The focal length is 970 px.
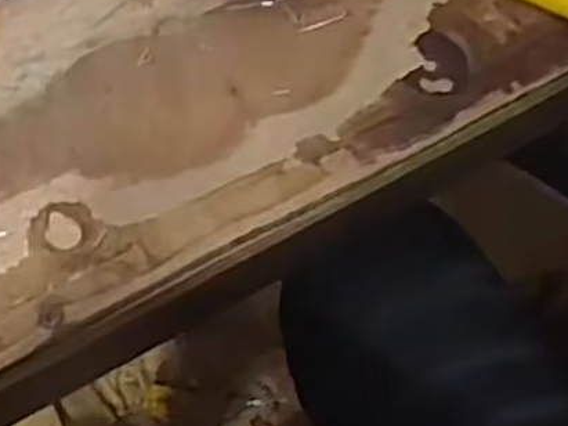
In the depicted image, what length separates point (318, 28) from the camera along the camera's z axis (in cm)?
42.6

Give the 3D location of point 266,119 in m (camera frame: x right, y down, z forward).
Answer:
(-0.007, -0.039, 0.406)

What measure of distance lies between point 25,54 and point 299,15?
121mm

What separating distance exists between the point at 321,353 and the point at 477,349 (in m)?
0.075

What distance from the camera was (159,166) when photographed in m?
0.399

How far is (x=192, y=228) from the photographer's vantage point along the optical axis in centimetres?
38.4

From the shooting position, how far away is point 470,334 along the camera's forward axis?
1.372 feet

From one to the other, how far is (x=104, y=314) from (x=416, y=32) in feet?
0.586

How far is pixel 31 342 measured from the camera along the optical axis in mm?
369

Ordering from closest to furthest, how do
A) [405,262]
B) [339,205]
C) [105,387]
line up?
[339,205]
[405,262]
[105,387]

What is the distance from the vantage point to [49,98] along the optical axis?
16.49 inches

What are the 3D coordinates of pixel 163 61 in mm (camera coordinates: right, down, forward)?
(-52, -66, 423)

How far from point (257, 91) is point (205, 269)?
8.3 cm

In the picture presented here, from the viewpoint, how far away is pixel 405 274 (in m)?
0.431

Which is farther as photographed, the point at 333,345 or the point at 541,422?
the point at 333,345

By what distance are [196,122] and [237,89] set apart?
0.023 metres

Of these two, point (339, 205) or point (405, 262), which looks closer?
point (339, 205)

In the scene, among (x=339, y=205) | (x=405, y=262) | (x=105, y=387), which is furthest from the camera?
(x=105, y=387)

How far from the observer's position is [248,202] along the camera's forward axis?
0.388m

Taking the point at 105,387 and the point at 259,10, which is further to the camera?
the point at 105,387

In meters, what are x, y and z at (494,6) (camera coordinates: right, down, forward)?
(0.092, -0.091, 0.421)

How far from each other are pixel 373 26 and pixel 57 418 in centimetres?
74.4

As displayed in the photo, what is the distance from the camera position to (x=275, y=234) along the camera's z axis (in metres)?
0.385
